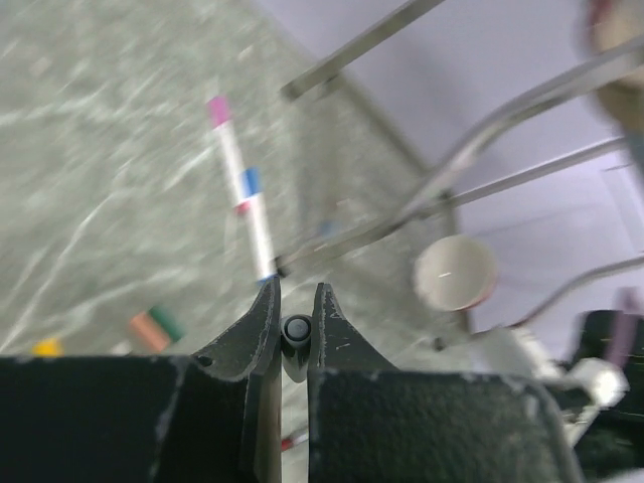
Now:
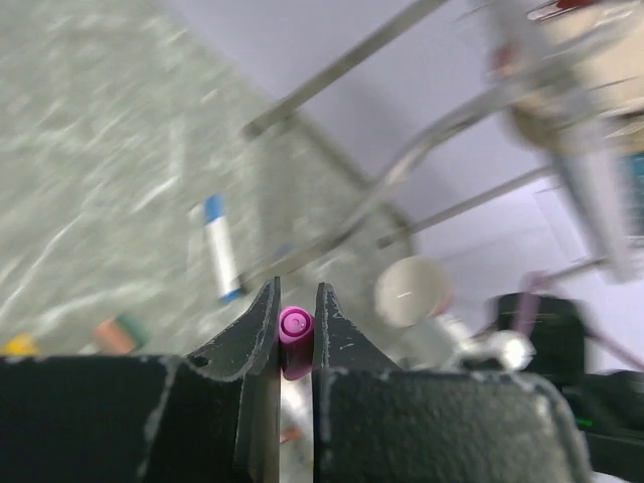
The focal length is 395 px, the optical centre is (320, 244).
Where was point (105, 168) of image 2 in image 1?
[135, 140]
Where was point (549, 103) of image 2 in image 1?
out of view
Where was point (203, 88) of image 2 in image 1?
[240, 43]
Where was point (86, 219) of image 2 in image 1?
[116, 200]
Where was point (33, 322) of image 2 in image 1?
[63, 318]
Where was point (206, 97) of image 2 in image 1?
[243, 53]
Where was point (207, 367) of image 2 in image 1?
on the gripper
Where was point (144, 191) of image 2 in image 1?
[177, 165]
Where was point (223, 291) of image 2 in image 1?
[261, 273]
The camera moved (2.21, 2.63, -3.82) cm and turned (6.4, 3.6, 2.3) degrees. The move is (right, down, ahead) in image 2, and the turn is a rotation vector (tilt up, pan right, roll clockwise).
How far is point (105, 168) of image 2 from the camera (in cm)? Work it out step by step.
Same point in image 1: (135, 140)
Lens distortion: small
Corrected for the turn = (135, 140) rotated by (-6.4, -3.6, -2.3) degrees = (105, 191)
Parallax in y = 191 - 168 = 23 px
Pixels from centre = 191 - 244 = -53 px
Depth = (focal length * move down - pixels from centre * move ahead) / parallax = (395 * 2.63 - (-53) * (-3.82)) / 23 = (1038.85 - 202.46) / 23 = 836.39 / 23 = 36.4 cm
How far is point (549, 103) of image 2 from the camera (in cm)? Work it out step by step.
Same point in image 1: out of view, so can't triangulate
Depth ≈ 31.5 cm
